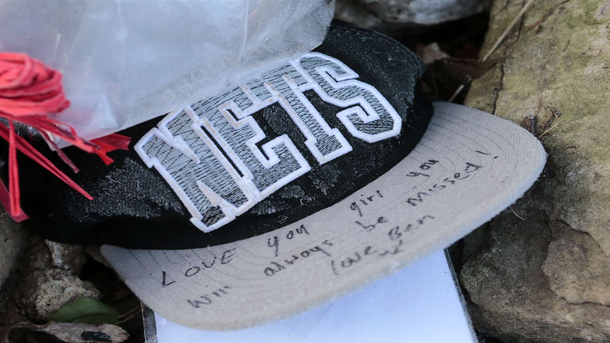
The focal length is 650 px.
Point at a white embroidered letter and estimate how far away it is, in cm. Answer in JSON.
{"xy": [350, 94], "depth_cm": 28.9}
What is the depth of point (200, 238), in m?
0.279
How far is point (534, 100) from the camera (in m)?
0.327
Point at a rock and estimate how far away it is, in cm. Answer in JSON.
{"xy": [52, 292], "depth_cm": 30.9}
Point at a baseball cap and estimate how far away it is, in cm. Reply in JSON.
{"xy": [289, 185], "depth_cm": 27.4}
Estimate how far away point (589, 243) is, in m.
0.273
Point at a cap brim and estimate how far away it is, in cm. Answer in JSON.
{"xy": [346, 231], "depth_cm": 25.7}
